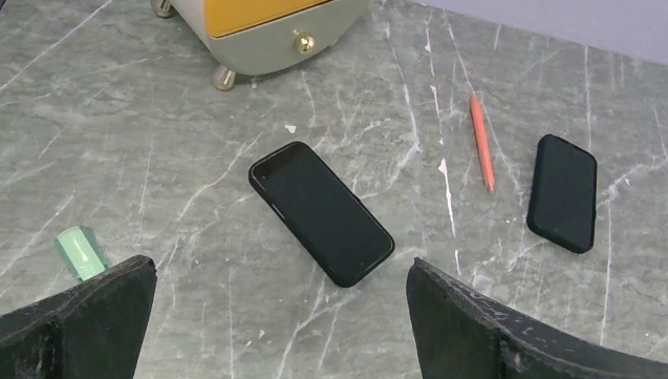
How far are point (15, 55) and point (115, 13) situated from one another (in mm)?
119

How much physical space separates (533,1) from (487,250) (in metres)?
0.409

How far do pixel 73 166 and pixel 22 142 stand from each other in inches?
2.08

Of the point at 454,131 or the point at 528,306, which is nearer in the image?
the point at 528,306

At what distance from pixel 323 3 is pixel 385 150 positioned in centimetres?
16.7

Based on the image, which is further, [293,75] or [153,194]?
[293,75]

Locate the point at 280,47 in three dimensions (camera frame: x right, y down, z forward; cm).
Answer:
(-5.6, -14.6, 47.2)

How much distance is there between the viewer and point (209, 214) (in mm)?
414

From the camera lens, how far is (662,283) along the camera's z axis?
53.4 centimetres

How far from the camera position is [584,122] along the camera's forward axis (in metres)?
0.645

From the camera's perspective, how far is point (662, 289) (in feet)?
1.739

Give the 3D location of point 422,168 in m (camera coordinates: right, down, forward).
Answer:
(0.097, -0.023, 0.518)

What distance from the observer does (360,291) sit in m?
0.419

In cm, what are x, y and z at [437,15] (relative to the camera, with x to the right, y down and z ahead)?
(14.7, -24.9, 67.6)

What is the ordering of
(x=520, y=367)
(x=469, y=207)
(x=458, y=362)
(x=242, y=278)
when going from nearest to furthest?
(x=520, y=367)
(x=458, y=362)
(x=242, y=278)
(x=469, y=207)

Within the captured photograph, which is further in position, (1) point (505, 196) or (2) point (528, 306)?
(1) point (505, 196)

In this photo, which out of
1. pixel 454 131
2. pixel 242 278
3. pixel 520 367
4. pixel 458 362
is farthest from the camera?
pixel 454 131

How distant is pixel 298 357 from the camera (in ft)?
1.221

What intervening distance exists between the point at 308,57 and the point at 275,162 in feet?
0.458

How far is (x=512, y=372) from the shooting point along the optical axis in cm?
7.6

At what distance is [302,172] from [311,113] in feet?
0.291

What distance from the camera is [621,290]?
0.511 meters

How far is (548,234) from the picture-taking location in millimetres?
512
